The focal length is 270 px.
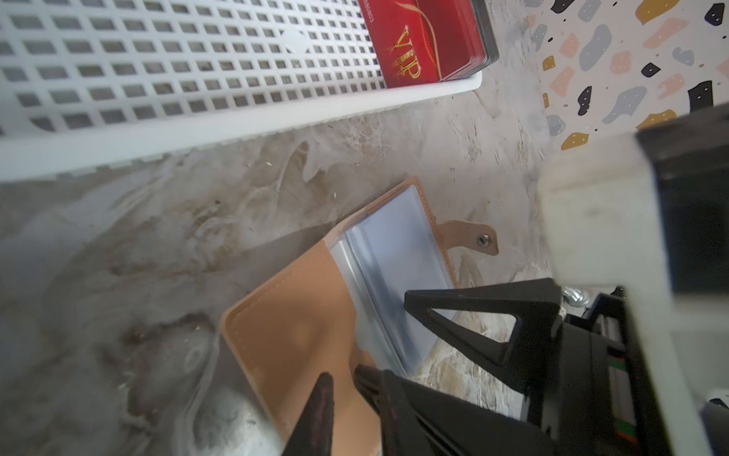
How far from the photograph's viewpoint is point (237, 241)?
0.115 meters

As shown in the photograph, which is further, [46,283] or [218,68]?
[218,68]

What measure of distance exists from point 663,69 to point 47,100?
659 mm

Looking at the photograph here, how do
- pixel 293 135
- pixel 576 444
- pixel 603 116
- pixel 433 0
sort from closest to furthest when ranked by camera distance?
pixel 576 444 → pixel 293 135 → pixel 433 0 → pixel 603 116

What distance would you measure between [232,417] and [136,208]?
83mm

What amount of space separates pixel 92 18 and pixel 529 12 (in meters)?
0.650

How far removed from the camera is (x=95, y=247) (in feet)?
0.282

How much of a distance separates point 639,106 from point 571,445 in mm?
561

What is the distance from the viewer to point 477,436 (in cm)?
9.0

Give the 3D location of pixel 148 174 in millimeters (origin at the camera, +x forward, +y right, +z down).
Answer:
(98, -80, -18)

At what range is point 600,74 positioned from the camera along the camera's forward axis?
0.461m

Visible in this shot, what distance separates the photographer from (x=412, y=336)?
172 mm

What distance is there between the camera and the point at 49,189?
0.081 metres

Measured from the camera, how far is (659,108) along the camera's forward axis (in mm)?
425

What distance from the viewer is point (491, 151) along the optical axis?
0.300m

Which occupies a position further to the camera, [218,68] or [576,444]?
[218,68]

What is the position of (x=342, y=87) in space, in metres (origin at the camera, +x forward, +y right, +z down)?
(0.164, -0.014, -0.079)

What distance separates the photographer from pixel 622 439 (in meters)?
0.085

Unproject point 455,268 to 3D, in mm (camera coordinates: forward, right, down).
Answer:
(225, 74, 32)

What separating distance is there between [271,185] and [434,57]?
0.411ft

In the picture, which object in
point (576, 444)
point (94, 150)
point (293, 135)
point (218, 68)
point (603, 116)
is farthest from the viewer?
point (603, 116)

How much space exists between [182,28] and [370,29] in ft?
0.379

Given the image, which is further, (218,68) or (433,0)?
(433,0)
